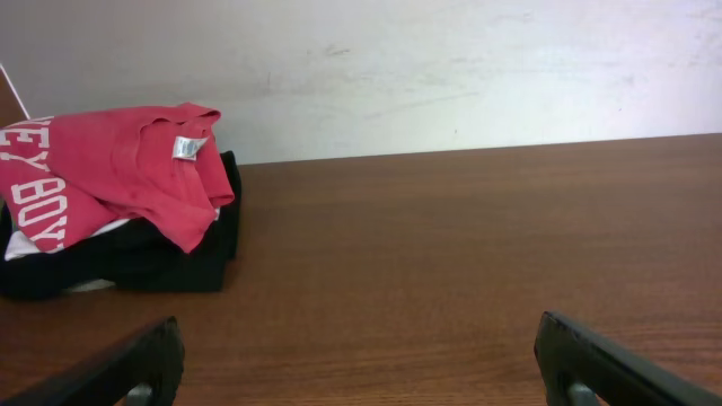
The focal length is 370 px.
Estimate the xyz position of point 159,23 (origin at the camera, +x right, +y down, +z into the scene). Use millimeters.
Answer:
(-295, -263, 527)

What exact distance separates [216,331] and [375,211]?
234 millimetres

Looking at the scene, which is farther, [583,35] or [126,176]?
[583,35]

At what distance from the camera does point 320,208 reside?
489 millimetres

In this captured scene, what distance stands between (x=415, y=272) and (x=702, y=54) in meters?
0.571

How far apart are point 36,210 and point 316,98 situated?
0.378 metres

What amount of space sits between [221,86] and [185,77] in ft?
0.183

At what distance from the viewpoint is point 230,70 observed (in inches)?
22.07

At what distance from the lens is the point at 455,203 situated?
47.6cm

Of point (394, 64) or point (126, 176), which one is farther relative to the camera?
point (394, 64)

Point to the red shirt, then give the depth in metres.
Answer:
(113, 169), 0.367 metres

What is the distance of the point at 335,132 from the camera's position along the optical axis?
612 mm

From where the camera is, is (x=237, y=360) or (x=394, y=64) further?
(x=394, y=64)

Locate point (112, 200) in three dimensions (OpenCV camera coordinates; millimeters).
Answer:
(-250, -4, 363)

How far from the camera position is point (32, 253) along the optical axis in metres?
0.354

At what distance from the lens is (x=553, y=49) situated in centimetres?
54.3

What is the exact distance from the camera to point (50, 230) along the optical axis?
35.1 cm

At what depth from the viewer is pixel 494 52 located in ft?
1.791
